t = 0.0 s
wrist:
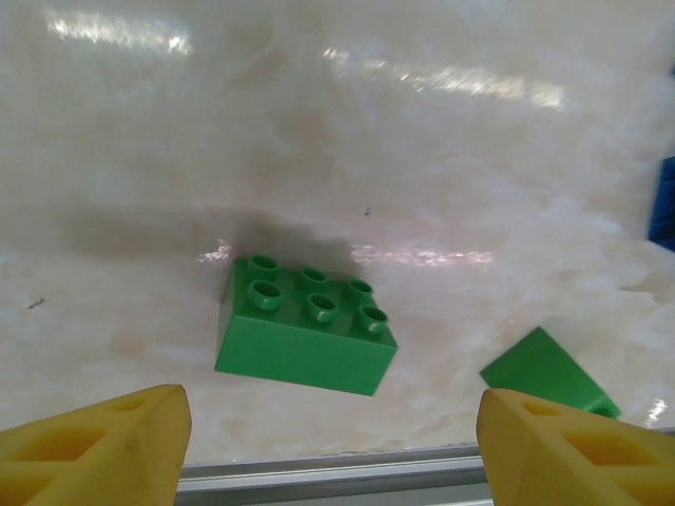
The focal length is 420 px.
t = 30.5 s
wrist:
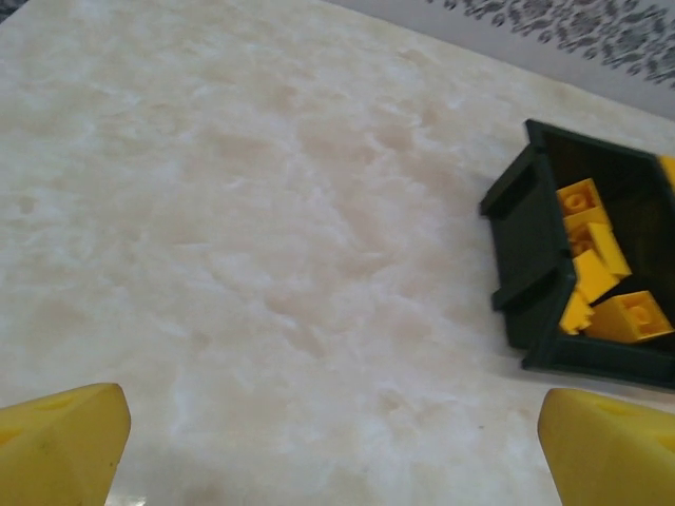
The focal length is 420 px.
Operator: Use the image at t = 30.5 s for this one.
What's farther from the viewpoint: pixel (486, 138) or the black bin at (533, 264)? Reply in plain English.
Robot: Pixel (486, 138), by depth.
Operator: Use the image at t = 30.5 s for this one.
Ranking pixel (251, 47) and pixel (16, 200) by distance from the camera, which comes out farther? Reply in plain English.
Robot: It would be pixel (251, 47).
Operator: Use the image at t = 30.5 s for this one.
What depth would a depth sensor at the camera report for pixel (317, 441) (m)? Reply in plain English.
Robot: Roughly 0.24 m from the viewpoint.
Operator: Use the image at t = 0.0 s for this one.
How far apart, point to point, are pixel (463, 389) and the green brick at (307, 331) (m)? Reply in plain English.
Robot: 0.10 m or so.
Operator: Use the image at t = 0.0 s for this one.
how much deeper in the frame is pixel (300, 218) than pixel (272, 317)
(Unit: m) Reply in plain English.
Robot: About 0.02 m further away.
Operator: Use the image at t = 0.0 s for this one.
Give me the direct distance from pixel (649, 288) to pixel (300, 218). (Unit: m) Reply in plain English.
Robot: Approximately 0.15 m.
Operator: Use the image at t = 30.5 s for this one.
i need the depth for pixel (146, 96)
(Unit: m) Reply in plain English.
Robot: That's 0.34 m.
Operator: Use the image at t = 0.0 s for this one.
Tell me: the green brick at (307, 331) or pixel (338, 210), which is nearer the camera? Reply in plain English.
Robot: It looks like the green brick at (307, 331) is nearer.
